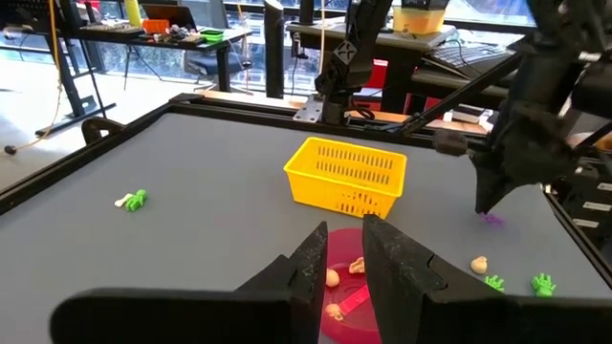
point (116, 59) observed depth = 3.395 m
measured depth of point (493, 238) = 0.410 m
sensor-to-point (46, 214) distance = 0.395 m
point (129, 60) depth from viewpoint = 3.375 m
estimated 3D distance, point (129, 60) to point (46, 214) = 3.643 m
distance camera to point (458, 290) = 0.057 m
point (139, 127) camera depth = 0.612 m
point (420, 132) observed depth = 0.654 m
